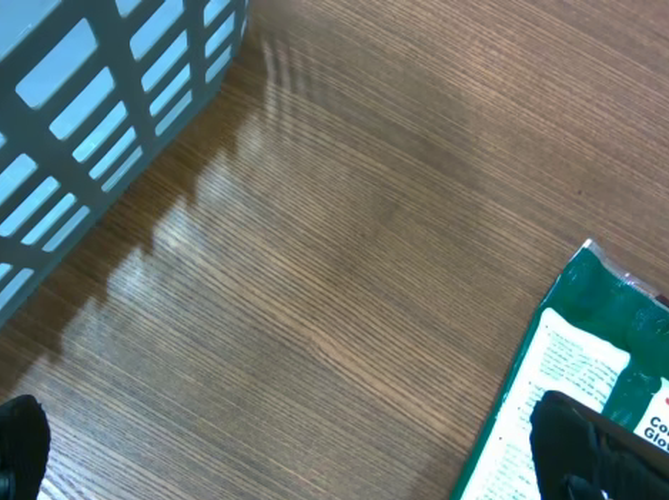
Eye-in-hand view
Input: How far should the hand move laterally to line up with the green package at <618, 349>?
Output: Roughly 18.3 cm right.
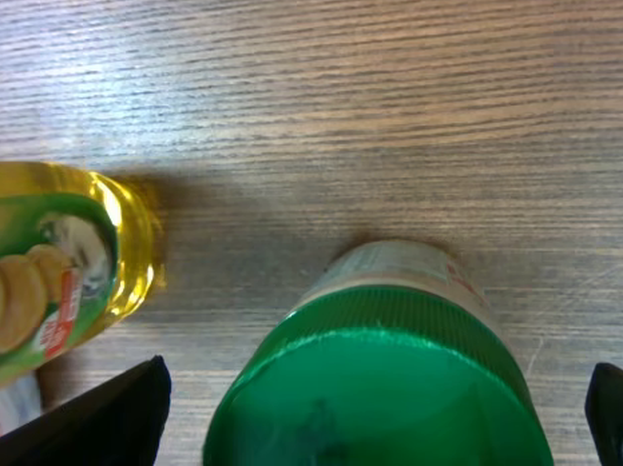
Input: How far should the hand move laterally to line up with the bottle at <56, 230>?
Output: Roughly 9.2 cm left.
